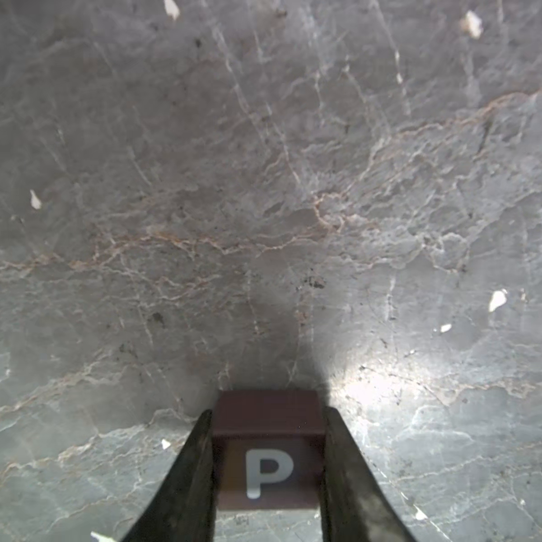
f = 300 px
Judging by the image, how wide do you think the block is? 2.8 centimetres
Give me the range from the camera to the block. 7.9 centimetres
